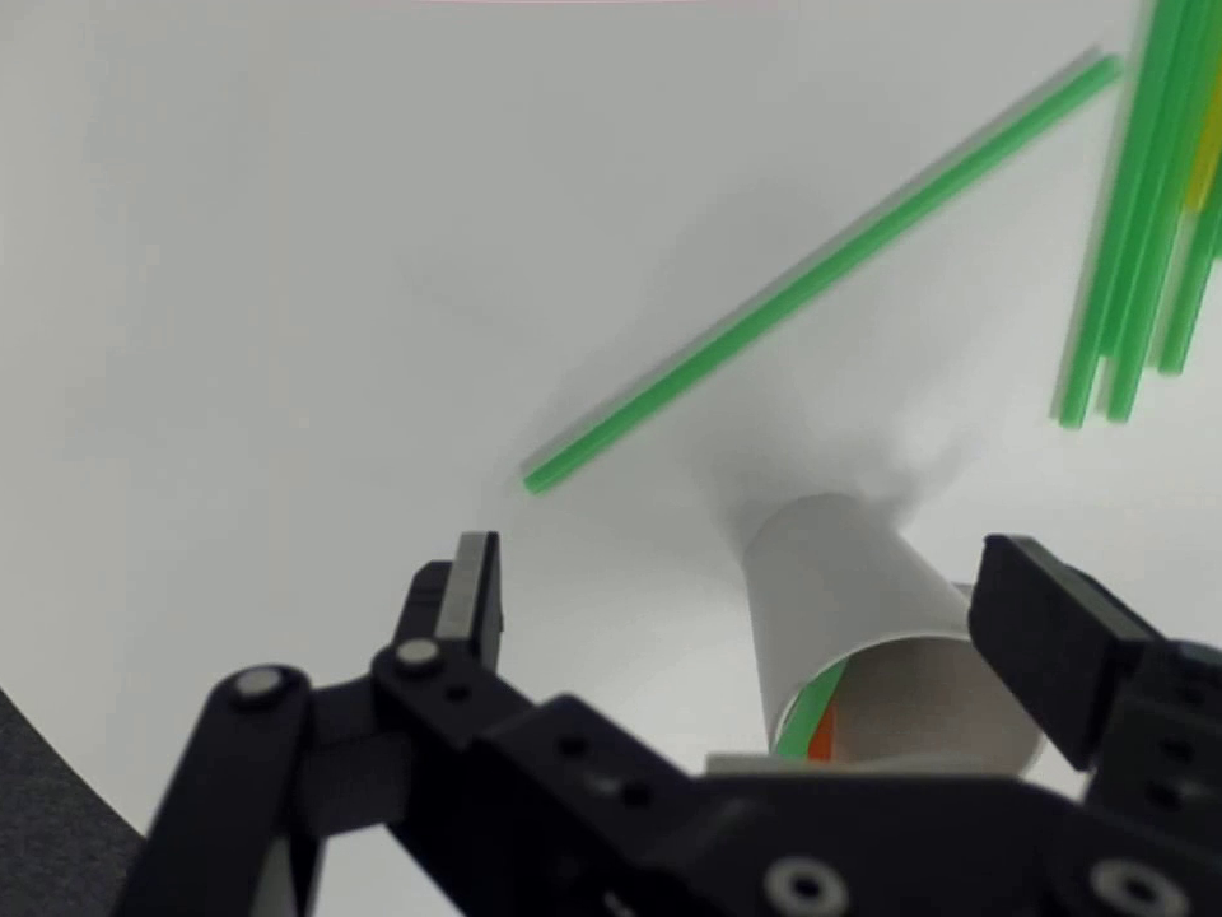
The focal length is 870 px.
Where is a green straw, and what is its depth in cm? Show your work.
Pixel: (1097, 74)
Endpoints: (527, 487), (1116, 61)
Apparent size = √((1116 - 527)² + (487 - 61)²) = 727 px
Real size ≈ 25.3 cm
Distance from the camera = focal length · real size / apparent size = 870 · 25.3 / 727 = 30.3 cm
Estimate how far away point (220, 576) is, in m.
0.382
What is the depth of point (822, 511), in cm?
34.9
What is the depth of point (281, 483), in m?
0.360
